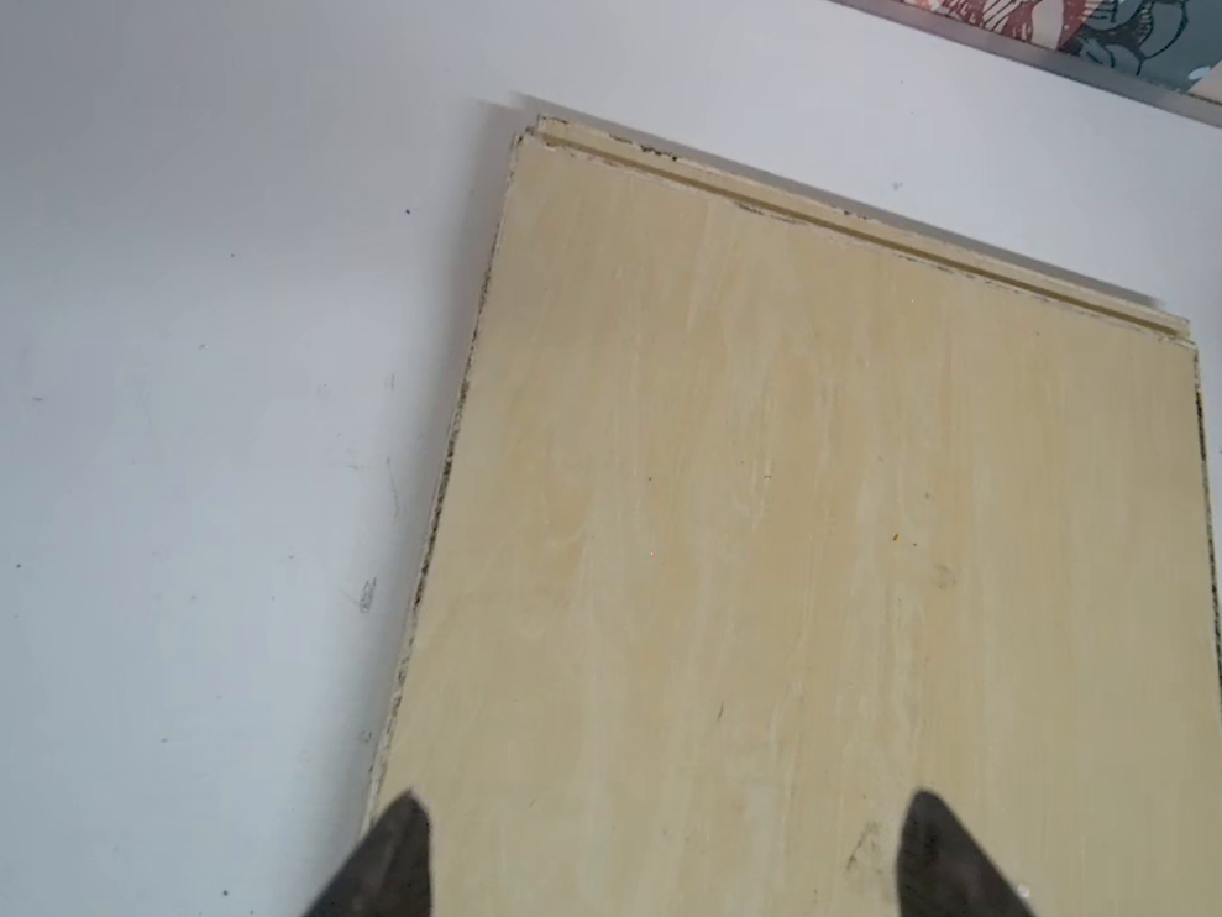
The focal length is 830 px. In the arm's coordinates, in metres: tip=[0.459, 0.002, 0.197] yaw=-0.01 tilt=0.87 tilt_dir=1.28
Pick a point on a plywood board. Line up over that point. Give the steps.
Plywood board: at (818, 564)
Where the gripper would land: (487, 747)
Error right in the picture ~ 0.106 m
Error up in the picture ~ 0.051 m
Picture right, in the arm's axes = (cos(yaw), sin(yaw)) = (cos(-0.01), sin(-0.01)) = (1.000, -0.010)
Picture up, in the arm's axes = (-sin(yaw), cos(yaw)) = (0.010, 1.000)
Move = error right * picture right + error up * picture up = 0.106 * (1.000, -0.010) + 0.051 * (0.010, 1.000) = (0.107, 0.050) m
Goal = tip + move = (0.459, 0.002) + (0.107, 0.050) = (0.566, 0.052) m
Length of the move = sqrt(0.107**2 + 0.050**2) = 0.118 m
Lined up already (within 0.02 m)? 0.118 >= 0.02, so no
